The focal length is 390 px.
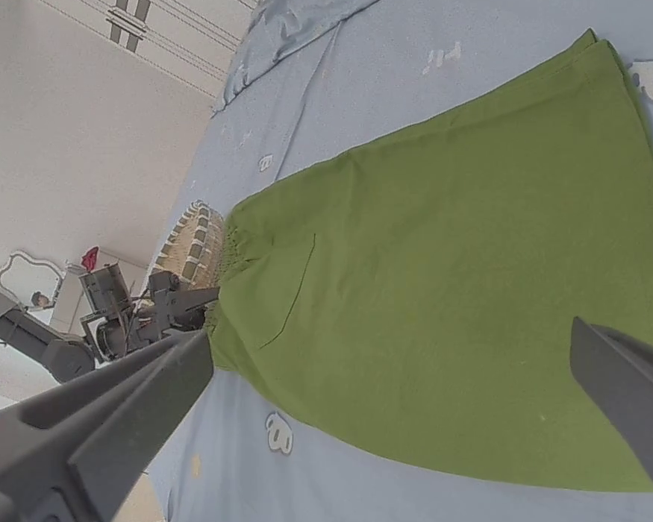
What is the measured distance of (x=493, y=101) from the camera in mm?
266

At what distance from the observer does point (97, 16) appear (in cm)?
181.4

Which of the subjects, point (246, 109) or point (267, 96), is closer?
point (267, 96)

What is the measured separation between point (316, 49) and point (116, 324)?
23.09 inches

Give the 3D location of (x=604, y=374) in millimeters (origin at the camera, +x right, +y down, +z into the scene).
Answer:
(59, 29, 75)

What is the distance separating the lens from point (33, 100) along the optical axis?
241.9 cm

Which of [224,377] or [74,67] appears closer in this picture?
[224,377]

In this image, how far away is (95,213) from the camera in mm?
3023

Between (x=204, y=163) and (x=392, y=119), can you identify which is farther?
(x=204, y=163)

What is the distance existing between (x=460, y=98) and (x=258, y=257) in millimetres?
300

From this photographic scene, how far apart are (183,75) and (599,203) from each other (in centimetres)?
258.9

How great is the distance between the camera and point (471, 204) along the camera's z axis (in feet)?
0.852

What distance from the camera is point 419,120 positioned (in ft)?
1.139

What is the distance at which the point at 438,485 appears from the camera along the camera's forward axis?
0.761 feet

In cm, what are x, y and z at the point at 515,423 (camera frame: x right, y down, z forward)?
(8.4, 8.0, 16.9)

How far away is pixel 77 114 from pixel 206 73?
1.245 meters

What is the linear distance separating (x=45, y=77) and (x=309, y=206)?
10.139ft

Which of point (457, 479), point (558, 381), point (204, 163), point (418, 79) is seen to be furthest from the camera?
point (204, 163)

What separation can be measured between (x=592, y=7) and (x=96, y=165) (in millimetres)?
3361

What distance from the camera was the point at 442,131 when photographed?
0.975 feet

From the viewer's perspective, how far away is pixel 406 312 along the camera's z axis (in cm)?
25.1

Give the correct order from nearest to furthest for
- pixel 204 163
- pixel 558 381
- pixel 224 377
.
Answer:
pixel 558 381 < pixel 224 377 < pixel 204 163

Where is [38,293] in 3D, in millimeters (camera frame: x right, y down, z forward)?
(-2566, 429, 3181)
